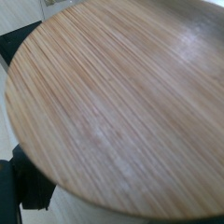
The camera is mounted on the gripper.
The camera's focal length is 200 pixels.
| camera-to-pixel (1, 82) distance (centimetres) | 20.2 |
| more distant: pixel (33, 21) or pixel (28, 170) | pixel (33, 21) |
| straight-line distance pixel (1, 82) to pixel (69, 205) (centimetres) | 13.8 |
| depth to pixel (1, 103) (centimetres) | 18.8 |
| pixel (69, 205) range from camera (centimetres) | 14.2 |
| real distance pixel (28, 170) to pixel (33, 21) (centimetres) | 24.0 |
